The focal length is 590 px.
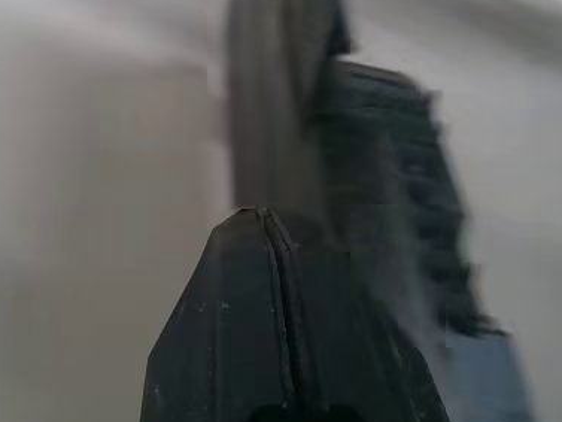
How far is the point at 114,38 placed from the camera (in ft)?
0.77

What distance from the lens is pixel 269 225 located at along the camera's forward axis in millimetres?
83

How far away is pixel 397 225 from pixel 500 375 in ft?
0.11

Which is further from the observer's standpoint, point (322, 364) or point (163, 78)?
point (163, 78)

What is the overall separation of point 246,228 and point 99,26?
18.7cm

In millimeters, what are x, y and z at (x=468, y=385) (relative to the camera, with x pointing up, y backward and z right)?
(-31, -111, 33)

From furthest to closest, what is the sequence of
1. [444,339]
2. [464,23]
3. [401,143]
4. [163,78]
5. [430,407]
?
1. [464,23]
2. [163,78]
3. [401,143]
4. [444,339]
5. [430,407]

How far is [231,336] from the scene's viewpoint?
6.3 cm

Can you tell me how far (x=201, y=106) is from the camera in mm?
231

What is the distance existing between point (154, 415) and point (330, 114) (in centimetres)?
9.4

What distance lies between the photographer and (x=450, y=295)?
126 mm

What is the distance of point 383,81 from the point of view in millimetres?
163

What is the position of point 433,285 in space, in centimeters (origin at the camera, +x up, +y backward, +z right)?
(-1.5, -12.4, 3.0)

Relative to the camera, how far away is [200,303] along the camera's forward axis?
70 mm

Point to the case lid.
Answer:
(279,48)

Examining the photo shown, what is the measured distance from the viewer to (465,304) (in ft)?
0.42

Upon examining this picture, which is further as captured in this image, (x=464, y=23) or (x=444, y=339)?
(x=464, y=23)
